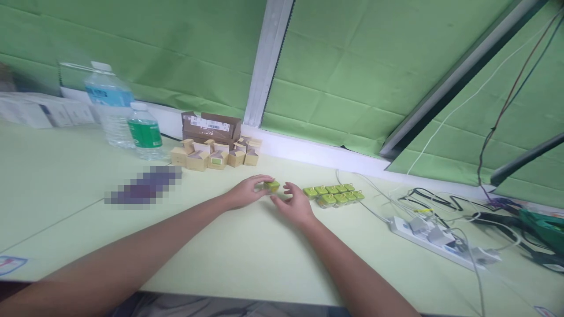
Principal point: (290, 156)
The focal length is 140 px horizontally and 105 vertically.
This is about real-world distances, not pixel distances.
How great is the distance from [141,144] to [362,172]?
3.106 feet

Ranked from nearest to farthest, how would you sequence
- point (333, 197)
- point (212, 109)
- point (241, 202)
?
point (241, 202) → point (333, 197) → point (212, 109)

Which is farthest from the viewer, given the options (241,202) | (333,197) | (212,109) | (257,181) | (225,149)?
(212,109)

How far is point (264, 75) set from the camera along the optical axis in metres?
0.572

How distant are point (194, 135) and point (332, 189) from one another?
0.561 m

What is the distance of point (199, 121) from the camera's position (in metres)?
0.484

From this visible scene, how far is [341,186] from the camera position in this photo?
1.782 feet

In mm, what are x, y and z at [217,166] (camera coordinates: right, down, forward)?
(-259, 45, 503)

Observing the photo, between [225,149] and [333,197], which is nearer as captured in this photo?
[333,197]

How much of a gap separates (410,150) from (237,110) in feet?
3.042

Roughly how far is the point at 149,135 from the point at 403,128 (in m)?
1.068

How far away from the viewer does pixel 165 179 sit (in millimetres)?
425

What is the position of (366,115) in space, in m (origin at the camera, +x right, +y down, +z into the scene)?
(0.384, -0.277, 0.704)

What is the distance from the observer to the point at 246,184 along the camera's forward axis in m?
0.372

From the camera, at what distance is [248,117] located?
26.98 inches

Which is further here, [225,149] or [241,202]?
[225,149]

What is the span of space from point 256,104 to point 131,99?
0.412m

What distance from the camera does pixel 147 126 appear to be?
41.4 cm

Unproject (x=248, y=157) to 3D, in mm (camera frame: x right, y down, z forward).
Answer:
(-165, 1, 565)

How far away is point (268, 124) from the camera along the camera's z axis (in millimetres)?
723

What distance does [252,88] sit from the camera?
61.0 cm

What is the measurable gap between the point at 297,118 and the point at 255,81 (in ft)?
0.901

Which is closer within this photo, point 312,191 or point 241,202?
point 241,202
